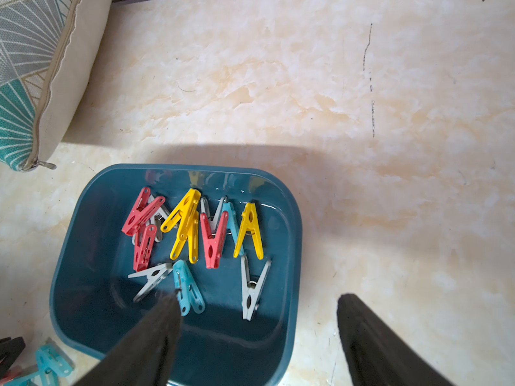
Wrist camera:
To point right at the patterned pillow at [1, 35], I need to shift twenty-nine centimetres left and thirteen centimetres up.
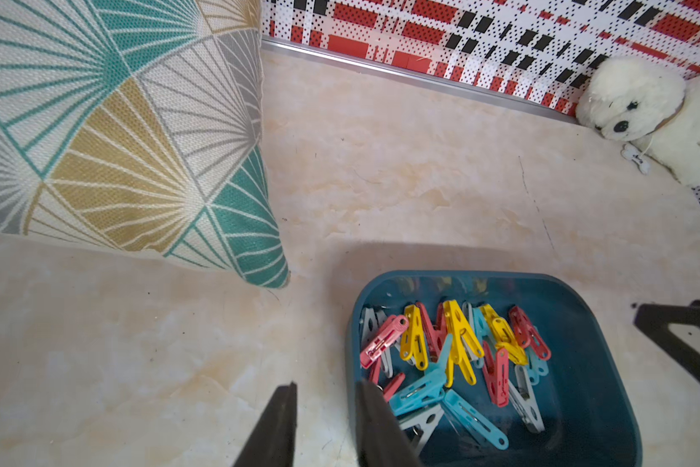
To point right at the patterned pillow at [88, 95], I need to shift twelve centimetres left and eight centimetres up.
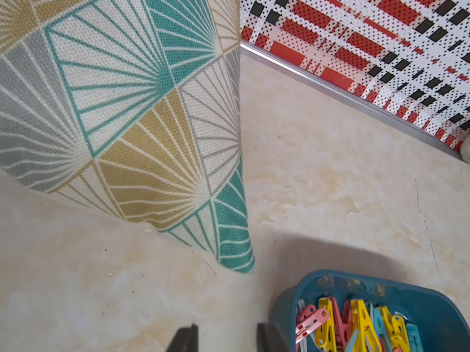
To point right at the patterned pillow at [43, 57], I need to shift ten centimetres left and eight centimetres up.
